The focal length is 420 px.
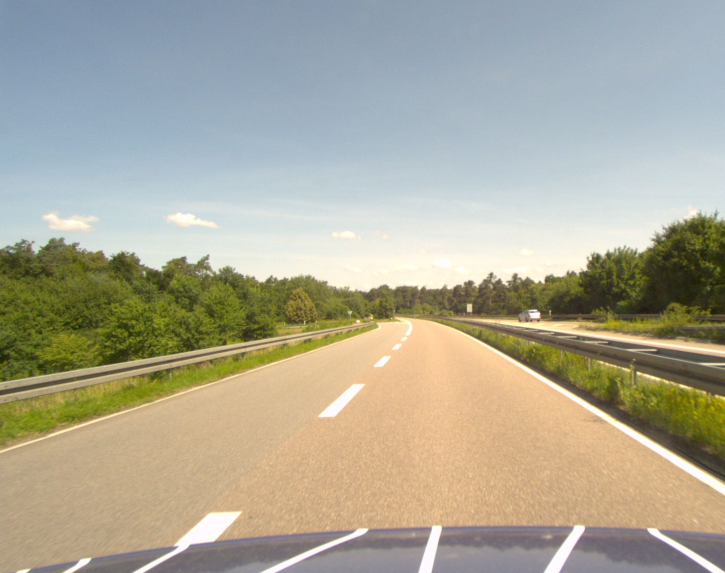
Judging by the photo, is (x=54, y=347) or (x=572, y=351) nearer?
(x=572, y=351)

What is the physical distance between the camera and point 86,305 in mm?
52731

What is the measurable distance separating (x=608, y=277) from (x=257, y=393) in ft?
143

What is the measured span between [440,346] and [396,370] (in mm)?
7510

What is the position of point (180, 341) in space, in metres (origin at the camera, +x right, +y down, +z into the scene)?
(-17.08, 5.54, 44.71)

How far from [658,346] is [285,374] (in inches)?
511

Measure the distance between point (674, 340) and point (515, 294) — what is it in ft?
196

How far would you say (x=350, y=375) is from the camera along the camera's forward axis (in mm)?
11650

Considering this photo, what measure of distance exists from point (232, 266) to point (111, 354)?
2109 cm

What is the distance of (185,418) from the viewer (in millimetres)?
7885

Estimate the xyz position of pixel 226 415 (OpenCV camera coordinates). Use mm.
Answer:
(-2290, 2298, 7813)

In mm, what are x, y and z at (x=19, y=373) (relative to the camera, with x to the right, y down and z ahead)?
(-24577, 6626, 35826)

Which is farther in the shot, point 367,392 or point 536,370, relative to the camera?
point 536,370

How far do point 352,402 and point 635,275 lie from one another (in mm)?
42234

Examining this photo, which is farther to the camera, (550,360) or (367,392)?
(550,360)

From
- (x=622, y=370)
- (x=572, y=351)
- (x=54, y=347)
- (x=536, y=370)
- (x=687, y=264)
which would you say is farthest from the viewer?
(x=54, y=347)

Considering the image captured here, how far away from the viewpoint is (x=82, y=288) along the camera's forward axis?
5386 cm

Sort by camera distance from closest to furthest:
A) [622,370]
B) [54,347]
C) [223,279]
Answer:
[622,370] → [54,347] → [223,279]

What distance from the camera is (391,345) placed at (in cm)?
2111

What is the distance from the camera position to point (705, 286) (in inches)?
1094

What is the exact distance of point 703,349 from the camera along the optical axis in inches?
477

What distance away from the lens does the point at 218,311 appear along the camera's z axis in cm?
4991

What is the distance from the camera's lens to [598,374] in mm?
7741
